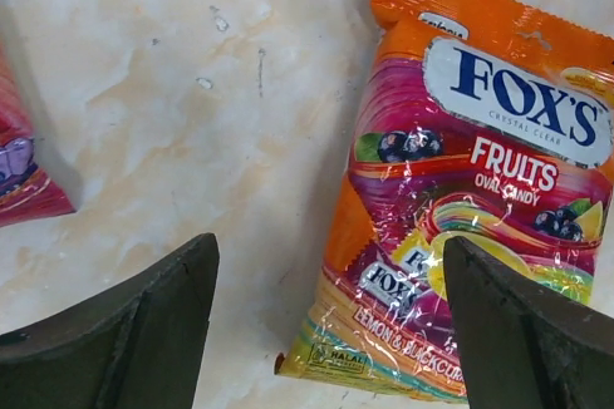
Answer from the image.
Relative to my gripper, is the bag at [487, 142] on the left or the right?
Right.

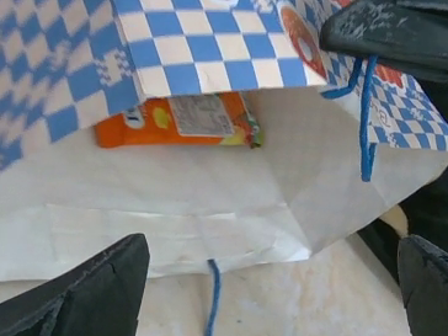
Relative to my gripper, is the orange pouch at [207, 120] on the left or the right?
Left.

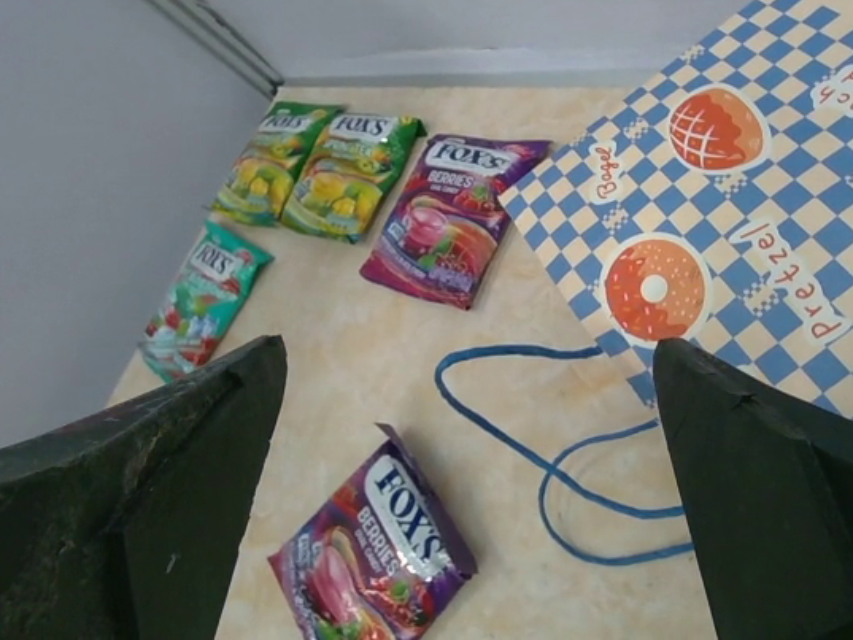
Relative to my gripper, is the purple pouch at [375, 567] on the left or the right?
Left.

